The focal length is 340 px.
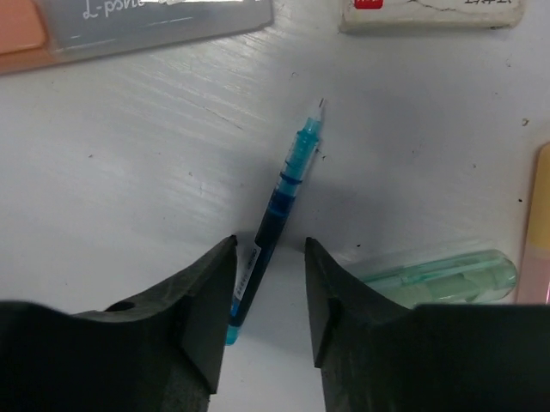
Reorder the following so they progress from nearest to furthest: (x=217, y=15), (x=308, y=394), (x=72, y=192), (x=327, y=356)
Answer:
(x=327, y=356) → (x=217, y=15) → (x=72, y=192) → (x=308, y=394)

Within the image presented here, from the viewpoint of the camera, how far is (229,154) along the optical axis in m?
0.135

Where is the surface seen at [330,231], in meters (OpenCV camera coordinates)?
(0.021, 0.012, 0.145)

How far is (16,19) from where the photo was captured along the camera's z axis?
4.16 inches

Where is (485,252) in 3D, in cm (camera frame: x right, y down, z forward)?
(8.6, 2.1, 14.3)

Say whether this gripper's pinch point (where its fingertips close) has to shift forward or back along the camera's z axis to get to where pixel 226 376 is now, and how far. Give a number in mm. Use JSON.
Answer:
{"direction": "forward", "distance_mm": 34}

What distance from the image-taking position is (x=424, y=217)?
0.140 m

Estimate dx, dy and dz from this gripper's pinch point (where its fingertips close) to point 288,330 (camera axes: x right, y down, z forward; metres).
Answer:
(0.009, 0.044, 0.018)

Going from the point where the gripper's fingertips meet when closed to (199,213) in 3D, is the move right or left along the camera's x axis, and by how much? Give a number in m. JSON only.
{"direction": "left", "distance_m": 0.030}

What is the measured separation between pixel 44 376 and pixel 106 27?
10.9 centimetres

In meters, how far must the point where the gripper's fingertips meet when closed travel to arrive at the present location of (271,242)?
0.007

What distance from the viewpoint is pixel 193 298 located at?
0.083 m

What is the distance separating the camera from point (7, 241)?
0.157 metres

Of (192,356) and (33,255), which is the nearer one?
(192,356)

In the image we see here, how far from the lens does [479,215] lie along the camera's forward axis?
138 millimetres

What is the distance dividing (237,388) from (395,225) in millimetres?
126

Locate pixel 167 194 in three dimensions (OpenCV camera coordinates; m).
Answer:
(-0.049, -0.004, 0.143)

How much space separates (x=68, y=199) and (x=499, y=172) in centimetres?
18.0

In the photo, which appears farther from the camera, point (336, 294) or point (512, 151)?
point (512, 151)

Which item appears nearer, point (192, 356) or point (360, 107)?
point (192, 356)

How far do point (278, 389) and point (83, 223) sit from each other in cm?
13.2

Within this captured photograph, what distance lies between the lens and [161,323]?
0.204ft

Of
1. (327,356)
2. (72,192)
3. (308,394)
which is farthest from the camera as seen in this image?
(308,394)

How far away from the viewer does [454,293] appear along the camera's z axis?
14.1 centimetres

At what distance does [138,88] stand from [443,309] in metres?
0.129

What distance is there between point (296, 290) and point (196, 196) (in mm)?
63

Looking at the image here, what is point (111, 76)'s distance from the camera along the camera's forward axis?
0.126m
